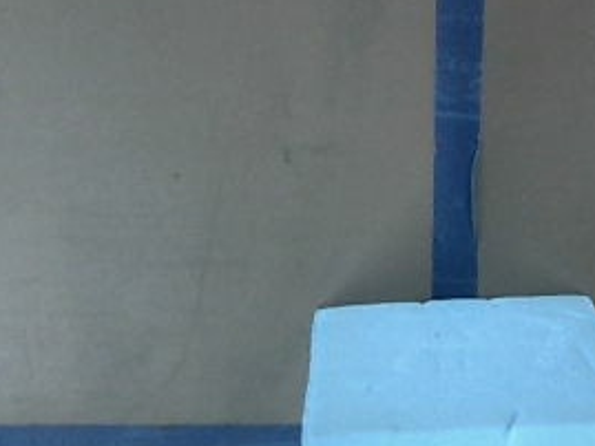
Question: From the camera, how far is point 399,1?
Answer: 0.209 m

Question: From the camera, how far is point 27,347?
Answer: 0.239 m

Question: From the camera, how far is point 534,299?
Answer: 0.223 m

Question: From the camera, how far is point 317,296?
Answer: 0.230 m

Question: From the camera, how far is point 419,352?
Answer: 0.203 m

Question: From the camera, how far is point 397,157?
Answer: 0.219 m

